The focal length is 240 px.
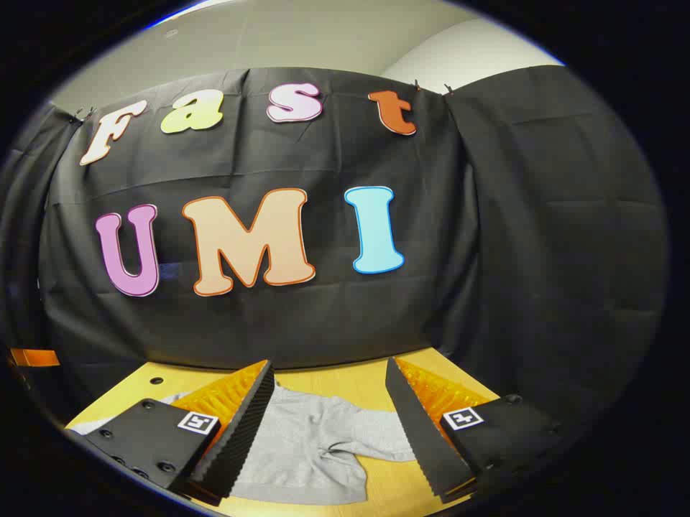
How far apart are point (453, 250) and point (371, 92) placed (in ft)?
2.913

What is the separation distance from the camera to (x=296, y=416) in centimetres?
39.6

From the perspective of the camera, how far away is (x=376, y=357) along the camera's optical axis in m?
0.749

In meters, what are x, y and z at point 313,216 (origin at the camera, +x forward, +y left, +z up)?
(0.712, 0.100, 0.151)

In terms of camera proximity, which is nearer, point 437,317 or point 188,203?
point 188,203

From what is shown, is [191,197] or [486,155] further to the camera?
[486,155]

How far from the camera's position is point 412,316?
779 millimetres

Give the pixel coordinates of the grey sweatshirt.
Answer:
(306, 452)

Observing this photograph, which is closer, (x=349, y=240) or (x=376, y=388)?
(x=376, y=388)

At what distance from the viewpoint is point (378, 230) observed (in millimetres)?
762

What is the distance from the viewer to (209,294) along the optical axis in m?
0.596

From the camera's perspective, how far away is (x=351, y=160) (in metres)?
0.752

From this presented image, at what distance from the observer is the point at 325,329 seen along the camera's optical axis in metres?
0.706

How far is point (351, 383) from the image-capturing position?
0.581m

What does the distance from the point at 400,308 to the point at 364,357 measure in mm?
231

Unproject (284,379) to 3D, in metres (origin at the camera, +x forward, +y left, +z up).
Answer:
(0.604, 0.179, -0.424)

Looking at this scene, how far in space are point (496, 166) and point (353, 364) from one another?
1.109 meters

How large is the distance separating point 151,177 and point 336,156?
64.8cm
